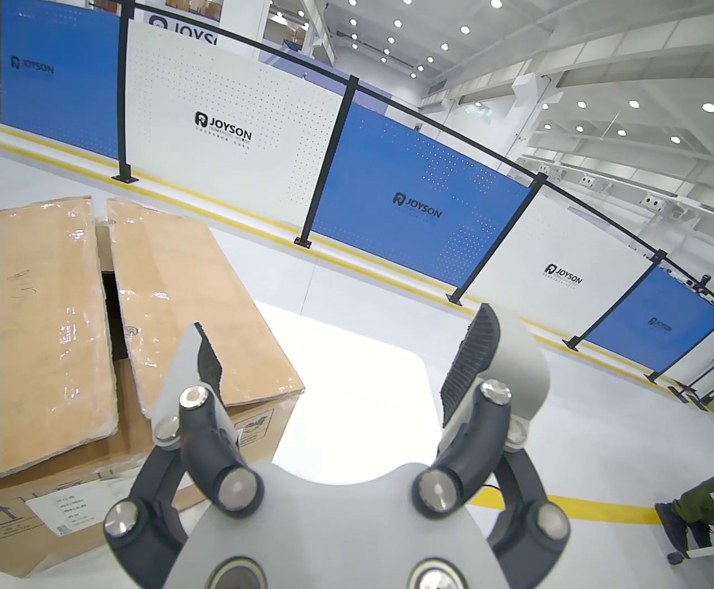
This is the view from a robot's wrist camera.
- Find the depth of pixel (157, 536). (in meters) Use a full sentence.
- The estimated depth of pixel (157, 536) from the camera is 0.06 m.
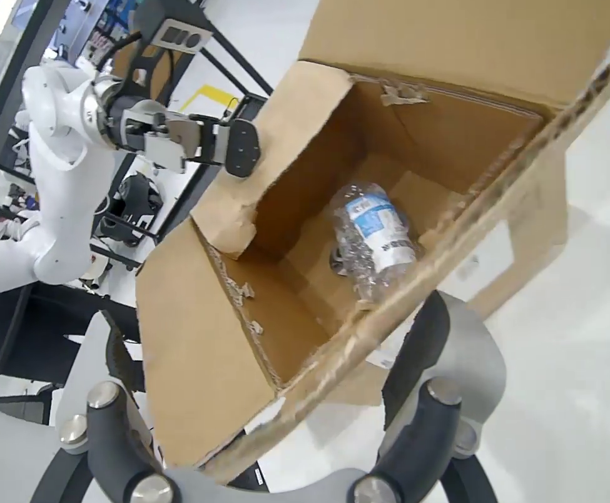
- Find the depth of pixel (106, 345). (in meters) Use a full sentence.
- The estimated depth of pixel (106, 345) from the camera is 0.09 m.
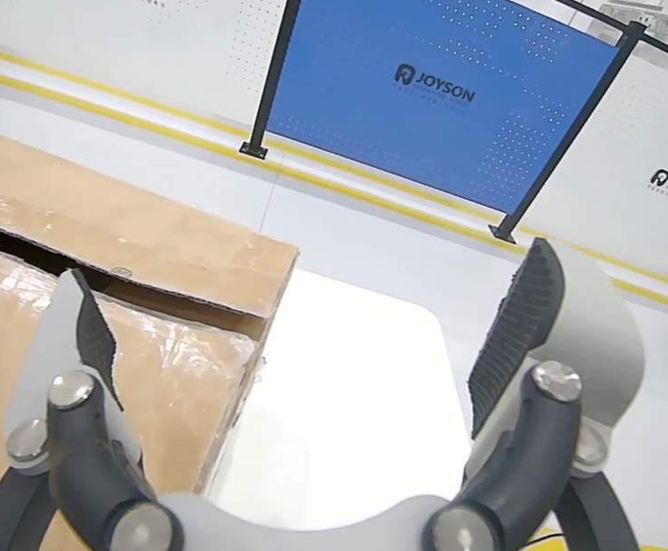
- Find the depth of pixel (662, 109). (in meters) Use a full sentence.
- The estimated depth of pixel (662, 109) from the camera is 1.97 m.
